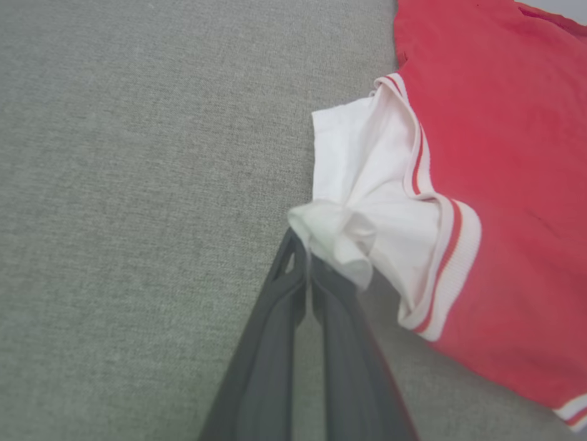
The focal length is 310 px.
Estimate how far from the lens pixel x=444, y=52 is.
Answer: 0.233 m or so.
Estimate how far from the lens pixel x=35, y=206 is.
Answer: 0.152 m or so.
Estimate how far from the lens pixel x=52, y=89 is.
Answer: 0.186 m or so.
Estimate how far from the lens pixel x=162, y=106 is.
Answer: 0.185 m or so.
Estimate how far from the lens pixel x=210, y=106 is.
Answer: 0.188 m or so.
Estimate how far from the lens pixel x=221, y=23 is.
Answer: 0.237 m or so.
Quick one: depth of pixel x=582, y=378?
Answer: Approximately 0.138 m.
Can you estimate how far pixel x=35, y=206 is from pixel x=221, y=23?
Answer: About 0.183 m apart.
